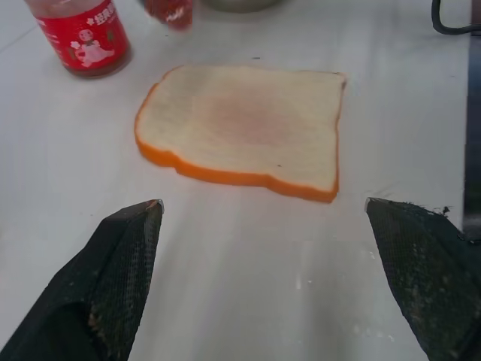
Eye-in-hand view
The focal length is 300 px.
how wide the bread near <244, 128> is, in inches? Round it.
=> 5
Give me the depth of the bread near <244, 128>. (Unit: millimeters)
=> 200
